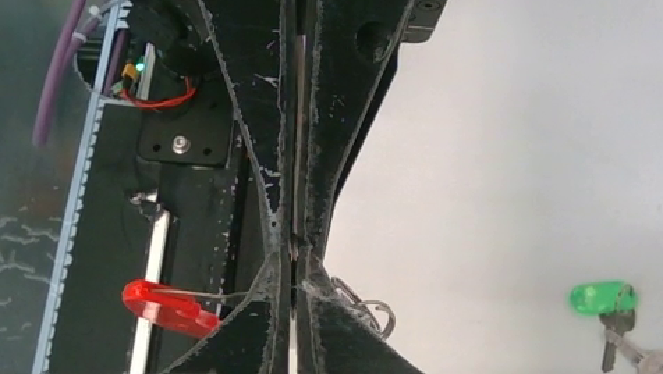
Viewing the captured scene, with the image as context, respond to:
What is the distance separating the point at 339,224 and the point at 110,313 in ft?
0.594

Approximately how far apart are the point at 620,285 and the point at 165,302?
14.60 inches

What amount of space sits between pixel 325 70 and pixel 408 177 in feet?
1.165

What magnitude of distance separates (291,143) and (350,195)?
0.329 metres

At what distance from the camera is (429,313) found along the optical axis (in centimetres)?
44.3

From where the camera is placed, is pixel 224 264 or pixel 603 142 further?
pixel 603 142

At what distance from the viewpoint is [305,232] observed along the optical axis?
15.2 centimetres

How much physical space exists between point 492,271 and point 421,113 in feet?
0.452

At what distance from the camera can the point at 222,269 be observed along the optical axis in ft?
1.455

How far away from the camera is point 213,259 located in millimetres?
446

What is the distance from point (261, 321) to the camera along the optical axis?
9.7 cm

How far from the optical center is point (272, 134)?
137 mm

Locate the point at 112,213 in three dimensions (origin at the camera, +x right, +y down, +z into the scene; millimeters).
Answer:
(-168, 20, 451)

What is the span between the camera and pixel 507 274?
1.489 feet

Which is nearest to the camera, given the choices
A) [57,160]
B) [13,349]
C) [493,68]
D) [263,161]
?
[263,161]

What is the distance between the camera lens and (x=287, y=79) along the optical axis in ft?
0.430

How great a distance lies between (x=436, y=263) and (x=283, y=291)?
35.5 cm

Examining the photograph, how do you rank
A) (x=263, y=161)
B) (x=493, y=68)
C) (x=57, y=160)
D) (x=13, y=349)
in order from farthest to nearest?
(x=493, y=68), (x=57, y=160), (x=13, y=349), (x=263, y=161)

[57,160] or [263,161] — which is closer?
[263,161]

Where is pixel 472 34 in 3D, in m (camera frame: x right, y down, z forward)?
(0.119, -0.130, 0.518)

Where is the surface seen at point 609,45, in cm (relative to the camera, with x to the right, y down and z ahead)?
(23.3, -12.0, 51.8)

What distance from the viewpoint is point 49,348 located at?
41.8cm

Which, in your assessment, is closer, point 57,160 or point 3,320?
point 3,320
